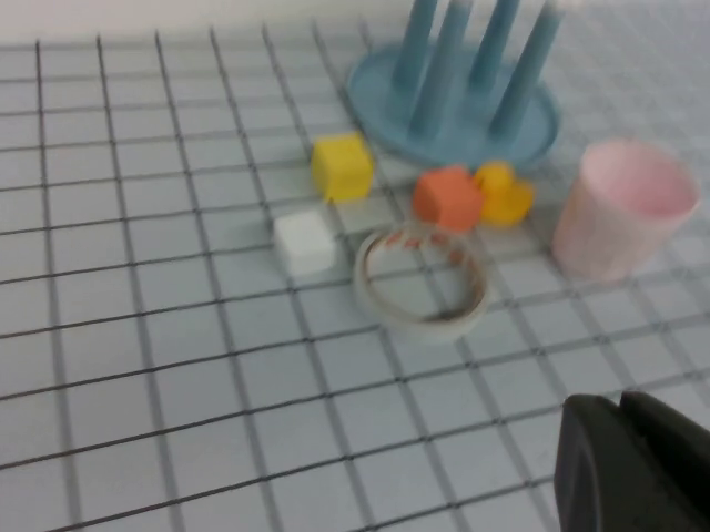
true distance the spot at pixel x=219, y=376 to the spot at pixel x=389, y=221 (inches) = 7.0
d_depth(the spot at pixel x=557, y=306, the spot at pixel x=219, y=376) (inches) = 3.0
camera range to the stand at pixel x=449, y=126 (inches) = 22.7
dist the spot at pixel x=383, y=331 to the stand at pixel x=449, y=126 (inches) = 8.9
the spot at pixel x=389, y=221 distance from lens (inches) = 19.7
dist the spot at pixel x=682, y=339 to the spot at pixel x=465, y=360 (inches) = 6.4
est. distance the spot at pixel x=557, y=306 to the spot at pixel x=371, y=134 (inches) = 8.2
